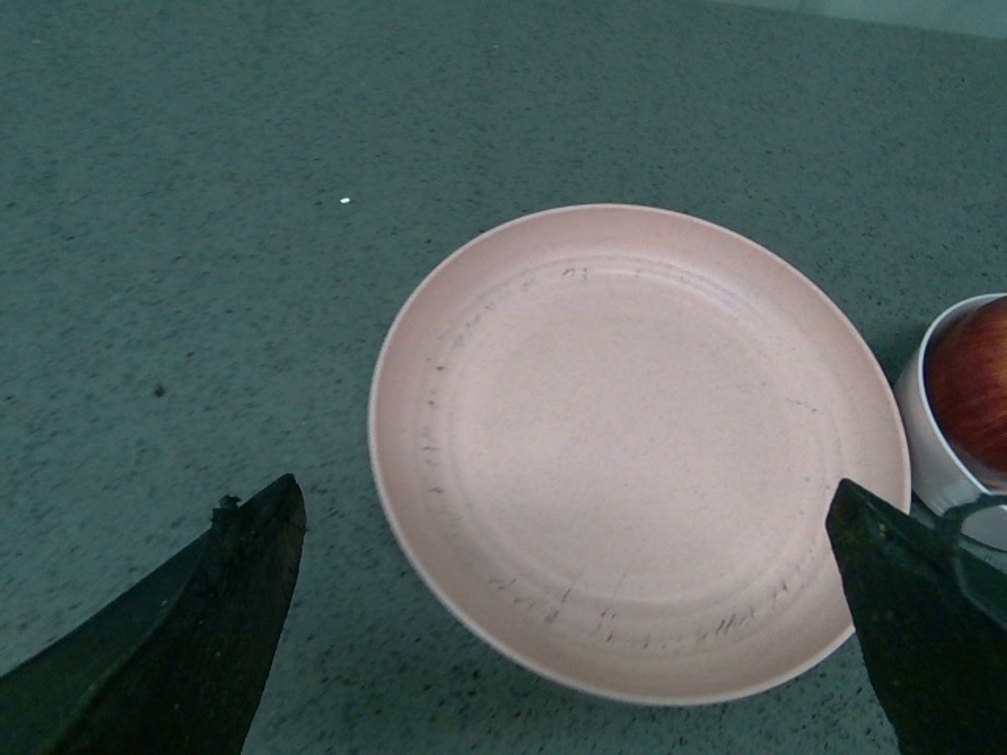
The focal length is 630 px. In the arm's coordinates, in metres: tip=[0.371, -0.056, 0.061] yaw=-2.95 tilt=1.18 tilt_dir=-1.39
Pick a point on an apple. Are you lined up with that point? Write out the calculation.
Apple: pixel (966, 357)
Where the gripper would land if it went straight down: (504, 704)
Offset right in the picture ≈ 0.185 m
Offset up in the picture ≈ 0.120 m
Picture right, in the arm's axes = (cos(yaw), sin(yaw)) = (cos(-2.95), sin(-2.95)) = (-0.982, -0.190)
Picture up, in the arm's axes = (-sin(yaw), cos(yaw)) = (0.190, -0.982)
Move = offset right × picture right + offset up × picture up = 0.185 × (-0.982, -0.190) + 0.120 × (0.190, -0.982) = (-0.159, -0.153) m
Target = tip + move = (0.371, -0.056) + (-0.159, -0.153) = (0.212, -0.209) m
Distance to move = √((-0.159)² + (-0.153)²) = 0.221 m
Lined up (within 0.02 m)? 0.221 ≥ 0.02, so no
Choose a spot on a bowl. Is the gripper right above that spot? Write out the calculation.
Bowl: pixel (946, 486)
Where the gripper would land if it went straight down: (504, 704)
Offset right in the picture ≈ 0.182 m
Offset up in the picture ≈ 0.080 m
Picture right, in the arm's axes = (cos(yaw), sin(yaw)) = (cos(-2.95), sin(-2.95)) = (-0.982, -0.190)
Picture up, in the arm's axes = (-sin(yaw), cos(yaw)) = (0.190, -0.982)
Move = offset right × picture right + offset up × picture up = 0.182 × (-0.982, -0.190) + 0.080 × (0.190, -0.982) = (-0.164, -0.113) m
Target = tip + move = (0.371, -0.056) + (-0.164, -0.113) = (0.207, -0.169) m
Distance to move = √((-0.164)² + (-0.113)²) = 0.199 m
Lined up (within 0.02 m)? 0.199 ≥ 0.02, so no
